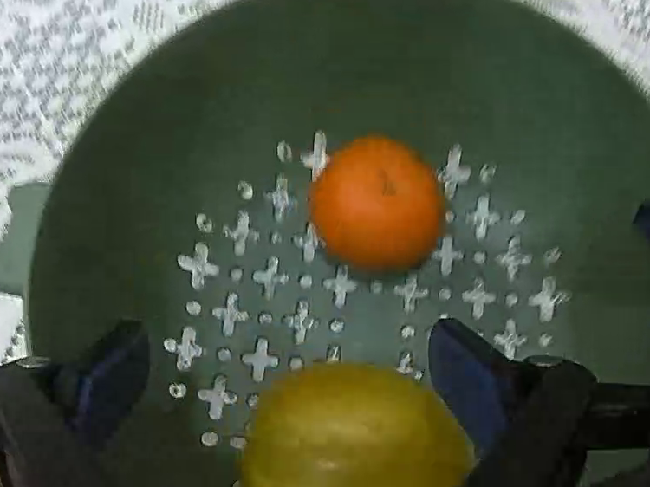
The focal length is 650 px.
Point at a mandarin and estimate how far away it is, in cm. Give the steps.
Position in the image: (376, 201)
Edges: (376, 135), (376, 272)
Span in pixels = 272 − 135 = 137 px
True span ≈ 4.8 cm
Distance from the camera = focal length × true span ÷ span in pixels = 650 × 4.8 ÷ 137 = 22.8 cm
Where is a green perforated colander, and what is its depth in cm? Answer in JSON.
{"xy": [146, 119], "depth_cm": 19.6}
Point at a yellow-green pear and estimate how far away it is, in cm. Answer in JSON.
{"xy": [355, 445], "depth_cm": 16.3}
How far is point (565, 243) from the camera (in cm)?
22.8
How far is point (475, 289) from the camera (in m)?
0.239
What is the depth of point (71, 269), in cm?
17.8
